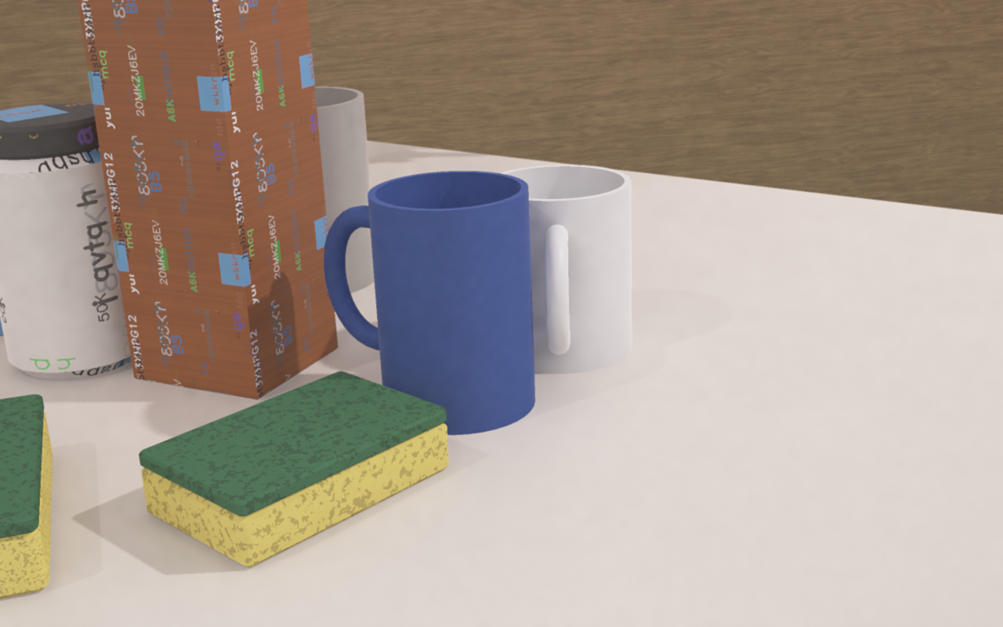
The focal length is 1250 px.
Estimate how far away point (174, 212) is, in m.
0.554
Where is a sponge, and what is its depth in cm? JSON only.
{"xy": [293, 465], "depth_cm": 44.6}
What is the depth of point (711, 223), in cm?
81.2
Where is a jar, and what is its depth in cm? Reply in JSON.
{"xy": [57, 246], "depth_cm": 57.5}
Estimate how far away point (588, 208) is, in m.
0.560
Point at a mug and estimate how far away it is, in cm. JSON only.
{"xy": [447, 292], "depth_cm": 50.5}
